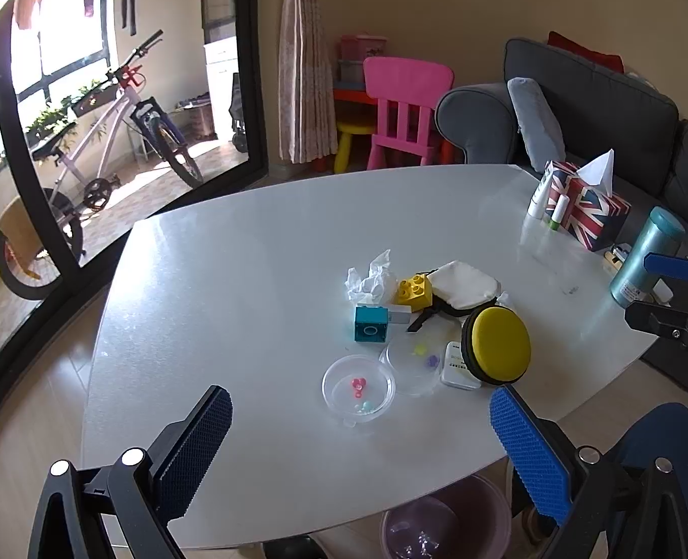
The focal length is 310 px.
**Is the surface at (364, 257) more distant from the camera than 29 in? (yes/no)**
No.

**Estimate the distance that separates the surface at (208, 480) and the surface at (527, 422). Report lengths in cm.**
24.7 cm.

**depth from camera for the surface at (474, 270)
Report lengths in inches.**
13.7 in.

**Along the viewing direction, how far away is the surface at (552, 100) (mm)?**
842 mm.

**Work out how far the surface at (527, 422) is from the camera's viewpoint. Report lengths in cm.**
7.7 cm.

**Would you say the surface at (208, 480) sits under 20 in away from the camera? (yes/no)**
Yes.

